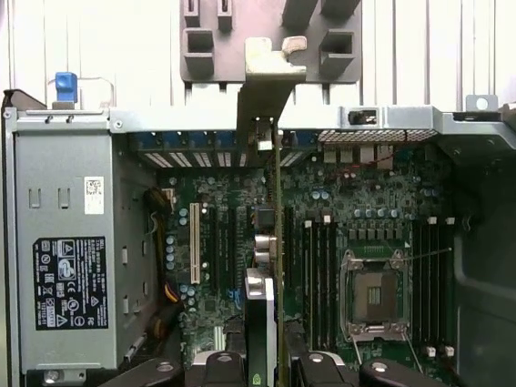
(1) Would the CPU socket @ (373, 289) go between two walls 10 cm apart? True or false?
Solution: True.
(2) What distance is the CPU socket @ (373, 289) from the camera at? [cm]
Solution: 39.5 cm.
